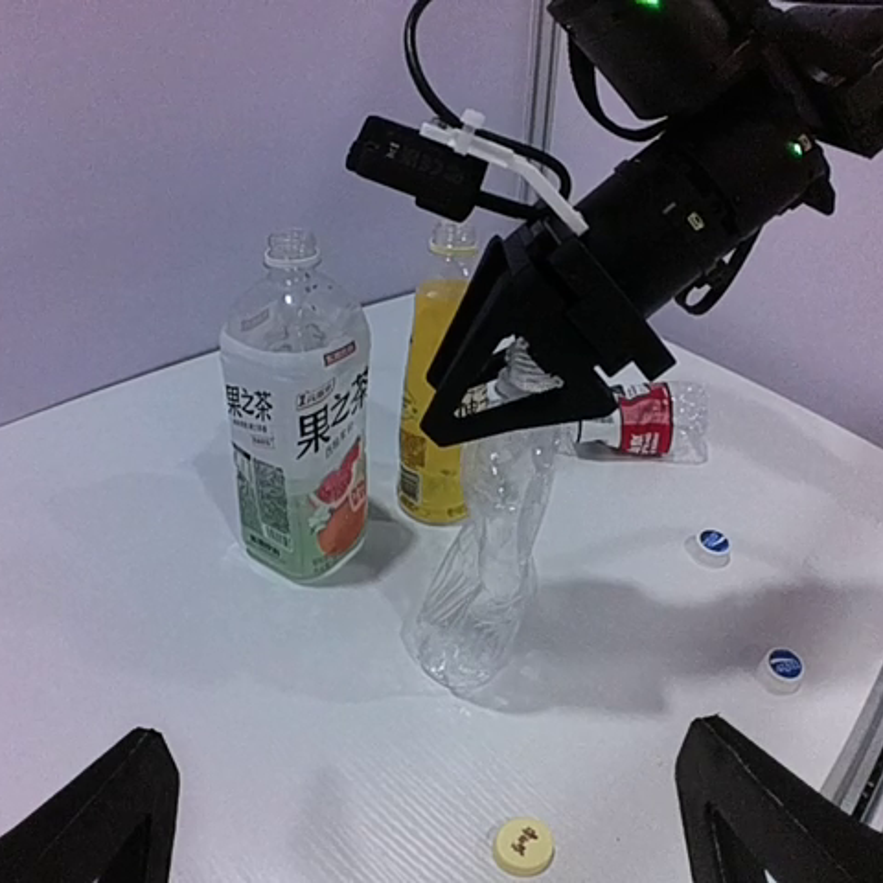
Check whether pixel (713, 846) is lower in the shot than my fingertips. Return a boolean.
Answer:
true
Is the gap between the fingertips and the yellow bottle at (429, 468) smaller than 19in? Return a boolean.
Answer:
true
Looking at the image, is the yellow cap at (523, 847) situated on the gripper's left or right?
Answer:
right
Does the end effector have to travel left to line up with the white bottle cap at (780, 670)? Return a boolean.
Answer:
false
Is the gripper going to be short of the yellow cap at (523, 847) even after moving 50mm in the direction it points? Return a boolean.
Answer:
true
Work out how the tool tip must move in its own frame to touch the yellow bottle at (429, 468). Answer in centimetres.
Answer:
right by 1.8cm; down by 12.9cm; forward by 32.9cm
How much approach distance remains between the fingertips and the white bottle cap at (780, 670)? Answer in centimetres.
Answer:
17.7cm
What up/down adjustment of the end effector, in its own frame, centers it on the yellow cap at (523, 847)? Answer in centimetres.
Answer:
down by 20.9cm
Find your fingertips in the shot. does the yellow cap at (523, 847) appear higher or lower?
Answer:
lower
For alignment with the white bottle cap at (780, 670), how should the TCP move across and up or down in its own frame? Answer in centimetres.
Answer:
right by 24.5cm; down by 19.9cm
